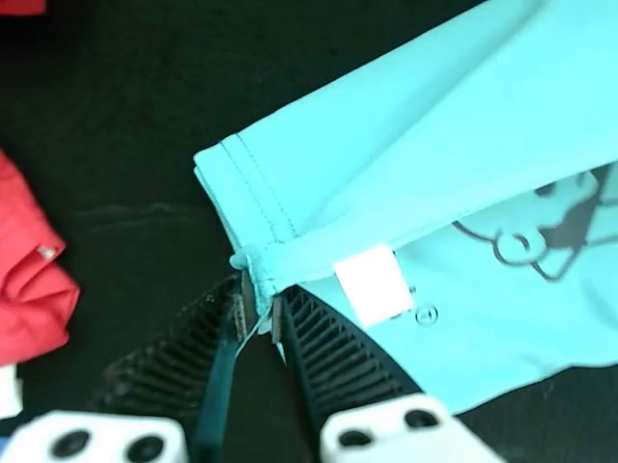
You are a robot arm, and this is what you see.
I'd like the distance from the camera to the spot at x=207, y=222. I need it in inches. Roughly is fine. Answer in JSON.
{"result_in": 8}
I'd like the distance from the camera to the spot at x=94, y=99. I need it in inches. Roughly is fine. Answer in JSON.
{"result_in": 7}
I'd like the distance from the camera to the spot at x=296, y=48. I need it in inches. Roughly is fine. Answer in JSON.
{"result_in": 7}
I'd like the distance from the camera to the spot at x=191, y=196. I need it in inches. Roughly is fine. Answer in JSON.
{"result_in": 8}
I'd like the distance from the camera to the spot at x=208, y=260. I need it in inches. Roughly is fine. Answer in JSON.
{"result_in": 8}
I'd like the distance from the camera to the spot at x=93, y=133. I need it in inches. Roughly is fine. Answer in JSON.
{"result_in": 7}
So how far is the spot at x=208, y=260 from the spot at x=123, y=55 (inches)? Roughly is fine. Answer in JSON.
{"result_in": 4}
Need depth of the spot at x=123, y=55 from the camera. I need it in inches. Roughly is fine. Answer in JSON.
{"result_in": 7}
